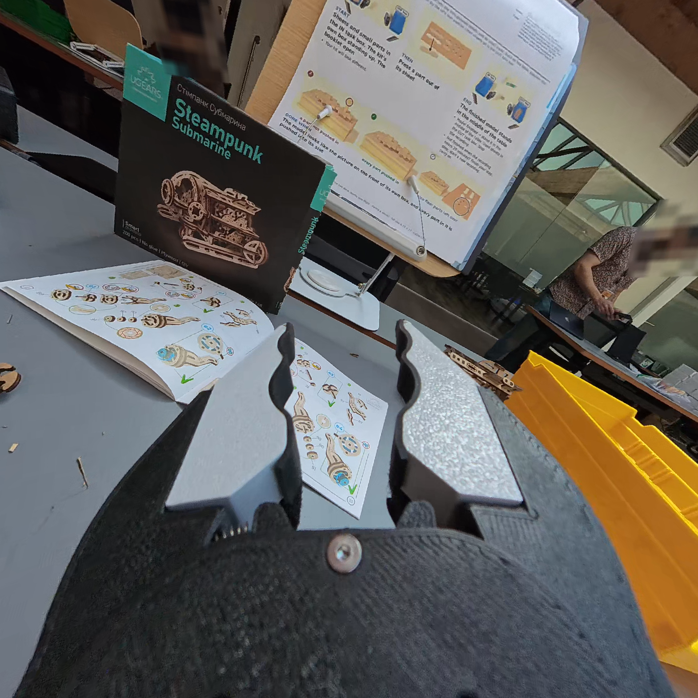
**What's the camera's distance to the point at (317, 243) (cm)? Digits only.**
126.0

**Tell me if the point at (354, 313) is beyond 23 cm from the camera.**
yep

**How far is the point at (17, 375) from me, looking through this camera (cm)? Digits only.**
15.9

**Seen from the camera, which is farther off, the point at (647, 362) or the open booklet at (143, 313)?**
point at (647, 362)

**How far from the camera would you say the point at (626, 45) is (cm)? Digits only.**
287.1

